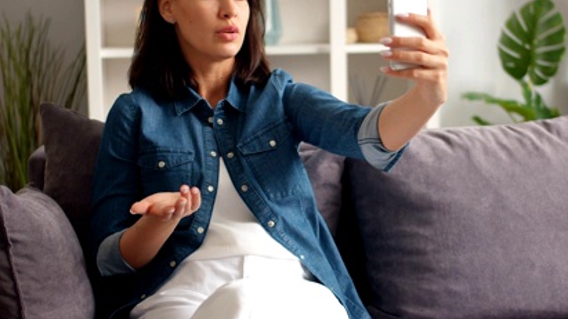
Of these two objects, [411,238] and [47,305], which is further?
[411,238]

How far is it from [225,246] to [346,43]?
206 cm

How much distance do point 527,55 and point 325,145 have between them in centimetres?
238

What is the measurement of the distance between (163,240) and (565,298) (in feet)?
2.54

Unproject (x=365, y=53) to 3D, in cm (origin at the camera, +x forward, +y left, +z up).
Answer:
(385, -30, 39)

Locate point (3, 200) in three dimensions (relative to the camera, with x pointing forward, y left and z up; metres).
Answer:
(1.68, 0.44, -0.06)

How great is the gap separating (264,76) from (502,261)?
0.58 meters

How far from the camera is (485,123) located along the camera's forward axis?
414cm

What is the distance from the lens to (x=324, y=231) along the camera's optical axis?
78.4 inches

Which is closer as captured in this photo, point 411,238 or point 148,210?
point 148,210

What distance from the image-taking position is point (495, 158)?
6.91ft

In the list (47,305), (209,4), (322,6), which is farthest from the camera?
(322,6)

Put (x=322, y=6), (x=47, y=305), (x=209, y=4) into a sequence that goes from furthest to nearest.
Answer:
(x=322, y=6) > (x=209, y=4) > (x=47, y=305)

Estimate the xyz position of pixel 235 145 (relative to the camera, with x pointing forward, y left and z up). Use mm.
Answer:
(1954, 89, 25)

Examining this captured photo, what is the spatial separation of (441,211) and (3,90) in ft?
8.13

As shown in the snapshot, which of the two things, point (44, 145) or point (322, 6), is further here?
point (322, 6)

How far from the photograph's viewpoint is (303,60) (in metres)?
3.84

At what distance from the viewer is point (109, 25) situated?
3.86 m

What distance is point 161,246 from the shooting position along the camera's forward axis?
185cm

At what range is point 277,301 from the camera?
161 cm

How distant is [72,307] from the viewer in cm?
175

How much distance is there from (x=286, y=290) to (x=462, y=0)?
2785mm

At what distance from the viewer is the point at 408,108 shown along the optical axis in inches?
66.8
